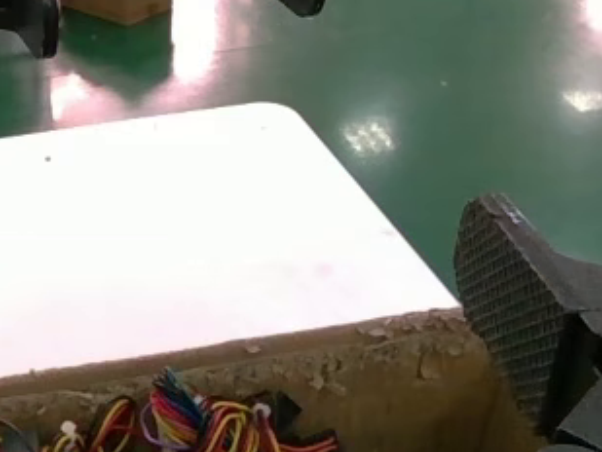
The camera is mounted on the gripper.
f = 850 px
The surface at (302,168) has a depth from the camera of 108.9 cm.
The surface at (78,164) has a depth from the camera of 105.0 cm.
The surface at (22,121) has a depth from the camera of 248.4 cm.
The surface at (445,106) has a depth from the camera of 264.4 cm.
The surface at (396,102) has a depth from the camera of 266.2 cm.
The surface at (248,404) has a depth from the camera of 42.8 cm.
